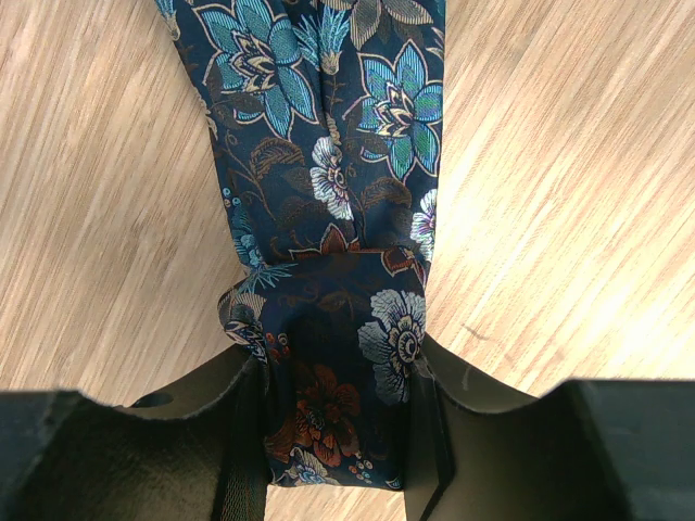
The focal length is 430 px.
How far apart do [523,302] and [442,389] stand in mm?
93

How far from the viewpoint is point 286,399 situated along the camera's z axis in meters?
0.105

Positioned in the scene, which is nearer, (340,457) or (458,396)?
(458,396)

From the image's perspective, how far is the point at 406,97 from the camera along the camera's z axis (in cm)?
12.5

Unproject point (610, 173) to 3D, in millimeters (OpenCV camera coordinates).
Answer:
(89, -31, 144)

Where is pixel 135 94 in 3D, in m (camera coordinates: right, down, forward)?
(-0.064, -0.051, 0.127)

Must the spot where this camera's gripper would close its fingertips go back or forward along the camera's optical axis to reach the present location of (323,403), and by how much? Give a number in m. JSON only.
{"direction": "back", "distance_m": 0.043}

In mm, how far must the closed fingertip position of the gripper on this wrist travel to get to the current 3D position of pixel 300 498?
86

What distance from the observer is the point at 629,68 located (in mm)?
134

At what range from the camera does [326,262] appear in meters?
0.112

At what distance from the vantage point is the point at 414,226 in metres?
0.134

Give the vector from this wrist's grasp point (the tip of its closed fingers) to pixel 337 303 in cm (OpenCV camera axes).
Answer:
(0.1, -0.9, -4.7)

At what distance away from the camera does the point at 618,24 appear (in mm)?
130

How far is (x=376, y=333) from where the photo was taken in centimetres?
10.1

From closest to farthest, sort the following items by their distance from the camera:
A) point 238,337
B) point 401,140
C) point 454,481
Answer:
1. point 454,481
2. point 238,337
3. point 401,140

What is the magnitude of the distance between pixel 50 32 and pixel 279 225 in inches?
3.34

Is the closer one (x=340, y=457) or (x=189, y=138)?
(x=340, y=457)

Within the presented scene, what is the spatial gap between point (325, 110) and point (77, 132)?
0.250ft

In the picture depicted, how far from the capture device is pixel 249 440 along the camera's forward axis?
2.95 inches

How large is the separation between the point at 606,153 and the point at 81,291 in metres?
0.183

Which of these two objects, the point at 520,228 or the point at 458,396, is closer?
the point at 458,396

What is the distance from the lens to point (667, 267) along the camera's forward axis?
0.155 metres

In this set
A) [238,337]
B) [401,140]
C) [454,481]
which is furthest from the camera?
[401,140]

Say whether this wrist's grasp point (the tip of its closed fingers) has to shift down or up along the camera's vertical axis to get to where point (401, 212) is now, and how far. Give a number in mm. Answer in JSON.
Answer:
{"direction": "up", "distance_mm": 34}

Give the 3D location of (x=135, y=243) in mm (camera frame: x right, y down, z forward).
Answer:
(-70, -6, 140)

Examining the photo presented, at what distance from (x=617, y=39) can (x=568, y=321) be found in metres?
0.096

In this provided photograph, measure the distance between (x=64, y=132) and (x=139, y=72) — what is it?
3.0 centimetres
